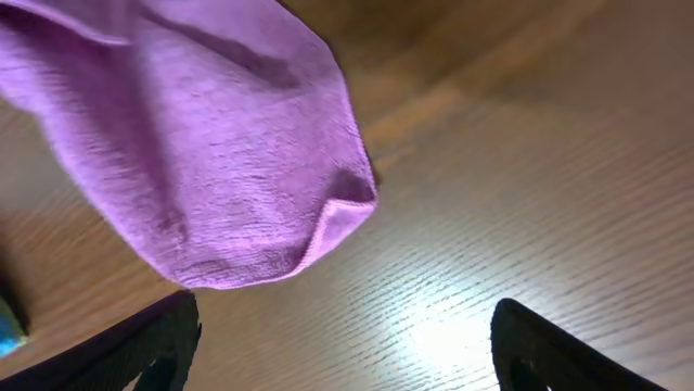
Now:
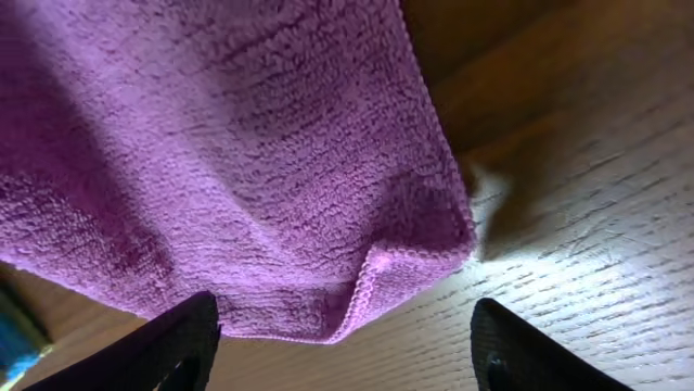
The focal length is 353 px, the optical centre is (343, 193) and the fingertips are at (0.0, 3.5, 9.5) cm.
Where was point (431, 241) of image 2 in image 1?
[357, 198]
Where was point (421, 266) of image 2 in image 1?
[351, 211]
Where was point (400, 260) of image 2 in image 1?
[341, 208]
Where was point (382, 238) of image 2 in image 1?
[332, 197]
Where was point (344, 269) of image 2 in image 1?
[308, 227]
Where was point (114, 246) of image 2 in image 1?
[160, 211]
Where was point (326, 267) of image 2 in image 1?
[299, 225]
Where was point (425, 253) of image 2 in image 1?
[353, 203]
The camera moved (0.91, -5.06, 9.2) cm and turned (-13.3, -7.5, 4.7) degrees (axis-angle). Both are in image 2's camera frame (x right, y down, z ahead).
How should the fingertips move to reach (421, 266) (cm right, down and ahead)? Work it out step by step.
Same point in image 1: (351, 211)
Lens distortion: small
Corrected for the turn = (351, 211) rotated by (13.3, 7.5, -4.7) degrees = (396, 125)
Parallax in y = 125 - 266 = -141 px
Pixels from centre = 125 - 193 = -68 px
Depth = (focal length × move down - pixels from centre × move ahead) / parallax = (353 × (-5.06) - (-68) × 9.2) / (-141) = (-1786.18 - (-625.6)) / (-141) = -1160.58 / (-141) = 8.2 cm
Right of the camera = (x - centre x) × depth / focal length = (421 - 343) × 8.2 / 353 = 1.8 cm
Down from the camera = (y - centre y) × depth / focal length = (266 - 193) × 8.2 / 353 = 1.7 cm
From the fingertips = (right, down, depth) - fingertips = (1.8, 1.7, 8.2) - (0.0, 3.5, 9.5) = (1.8, -1.8, -1.3) cm
If I closed now, would that point be between the fingertips? no
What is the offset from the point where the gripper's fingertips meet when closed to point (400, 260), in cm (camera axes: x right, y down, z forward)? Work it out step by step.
Same point in image 1: (341, 208)
Lens distortion: small
Corrected for the turn = (341, 208) rotated by (13.3, 7.5, -4.7) degrees = (386, 123)
Parallax in y = 123 - 260 = -137 px
Pixels from centre = 123 - 193 = -70 px
Depth = (focal length × move down - pixels from centre × move ahead) / parallax = (353 × (-5.06) - (-70) × 9.2) / (-137) = (-1786.18 - (-644)) / (-137) = -1142.18 / (-137) = 8.3 cm
Right of the camera = (x - centre x) × depth / focal length = (400 - 343) × 8.3 / 353 = 1.3 cm
Down from the camera = (y - centre y) × depth / focal length = (260 - 193) × 8.3 / 353 = 1.6 cm
From the fingertips = (right, down, depth) - fingertips = (1.3, 1.6, 8.3) - (0.0, 3.5, 9.5) = (1.3, -1.9, -1.2) cm
If I closed now, would that point be between the fingertips? no
